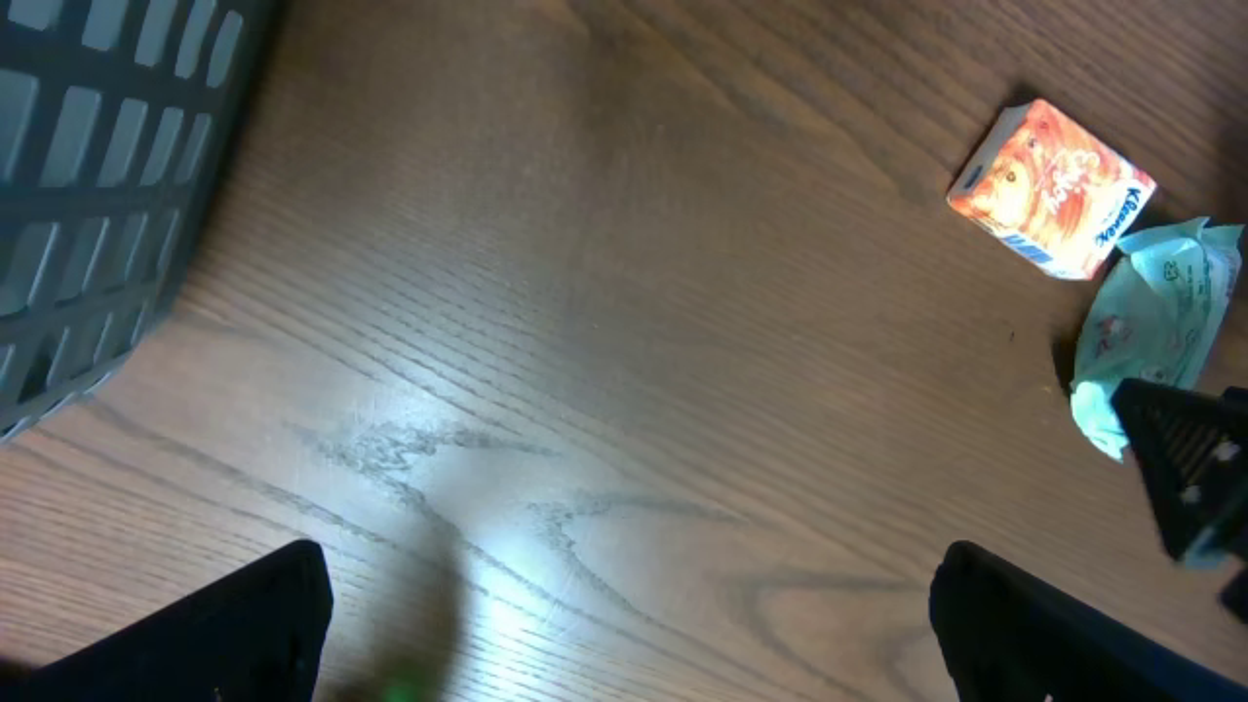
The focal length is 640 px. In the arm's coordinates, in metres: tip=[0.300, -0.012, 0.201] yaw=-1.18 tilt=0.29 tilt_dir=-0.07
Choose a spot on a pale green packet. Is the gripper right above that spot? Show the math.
Pale green packet: pixel (1163, 299)
Where the gripper would land: (568, 338)
Offset right in the image ≈ 0.283 m
Offset up in the image ≈ 0.021 m
Image right, in the arm's axes = (cos(yaw), sin(yaw)) = (cos(-1.18), sin(-1.18)) = (0.381, -0.925)
Image up, in the arm's axes = (-sin(yaw), cos(yaw)) = (0.925, 0.381)
Move = offset right × image right + offset up × image up = 0.283 × (0.381, -0.925) + 0.021 × (0.925, 0.381) = (0.127, -0.254) m
Target = tip + move = (0.300, -0.012) + (0.127, -0.254) = (0.427, -0.266) m
Length of the move = √(0.127² + (-0.254)²) = 0.284 m
Lined up (within 0.02 m)? 0.284 ≥ 0.02, so no
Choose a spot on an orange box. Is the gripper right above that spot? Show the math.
Orange box: pixel (1050, 192)
Where the gripper would land: (568, 338)
Offset right in the image ≈ 0.213 m
Offset up in the image ≈ 0.069 m
Image right, in the arm's axes = (cos(yaw), sin(yaw)) = (cos(-1.18), sin(-1.18)) = (0.381, -0.925)
Image up, in the arm's axes = (-sin(yaw), cos(yaw)) = (0.925, 0.381)
Move = offset right × image right + offset up × image up = 0.213 × (0.381, -0.925) + 0.069 × (0.925, 0.381) = (0.145, -0.171) m
Target = tip + move = (0.300, -0.012) + (0.145, -0.171) = (0.445, -0.183) m
Length of the move = √(0.145² + (-0.171)²) = 0.224 m
Lined up (within 0.02 m)? 0.224 ≥ 0.02, so no
